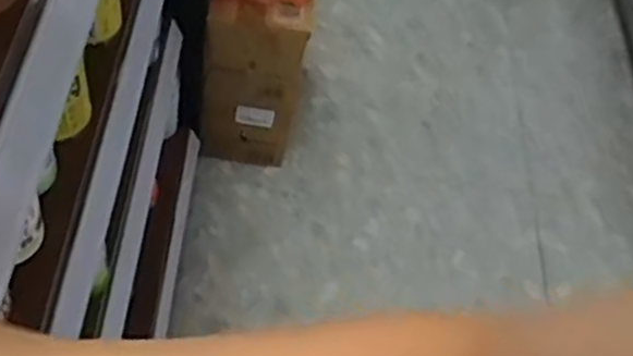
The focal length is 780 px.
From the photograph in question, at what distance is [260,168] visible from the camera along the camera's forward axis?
177.7cm

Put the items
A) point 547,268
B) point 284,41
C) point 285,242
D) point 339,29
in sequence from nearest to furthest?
point 284,41 → point 285,242 → point 547,268 → point 339,29

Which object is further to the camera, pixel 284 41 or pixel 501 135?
pixel 501 135

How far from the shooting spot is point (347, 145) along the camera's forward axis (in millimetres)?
1896

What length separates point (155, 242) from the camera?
1.497 metres

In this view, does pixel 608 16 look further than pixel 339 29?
Yes

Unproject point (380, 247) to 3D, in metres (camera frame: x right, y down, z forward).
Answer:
(0.137, 0.151, 1.758)

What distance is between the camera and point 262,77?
1557 millimetres

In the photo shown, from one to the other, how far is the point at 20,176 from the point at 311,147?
4.604 ft

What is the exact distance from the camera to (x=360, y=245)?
5.698 feet

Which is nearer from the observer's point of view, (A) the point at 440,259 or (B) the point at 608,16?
(A) the point at 440,259

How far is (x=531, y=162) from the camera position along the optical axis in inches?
79.47

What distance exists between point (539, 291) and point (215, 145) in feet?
2.481

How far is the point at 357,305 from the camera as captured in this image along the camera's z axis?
1.607 m

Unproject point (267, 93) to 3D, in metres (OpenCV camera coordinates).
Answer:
(-0.102, -0.176, 1.602)

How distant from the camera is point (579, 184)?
1.900 meters

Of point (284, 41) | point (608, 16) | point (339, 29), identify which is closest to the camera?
point (284, 41)

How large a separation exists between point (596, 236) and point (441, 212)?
33.6cm

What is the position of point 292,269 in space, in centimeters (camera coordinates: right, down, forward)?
(-5.1, 18.3, 158.5)

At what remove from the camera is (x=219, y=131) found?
168.6 cm

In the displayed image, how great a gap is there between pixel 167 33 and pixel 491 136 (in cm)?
101.3

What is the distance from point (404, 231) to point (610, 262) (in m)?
0.450

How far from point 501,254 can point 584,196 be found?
24.1cm
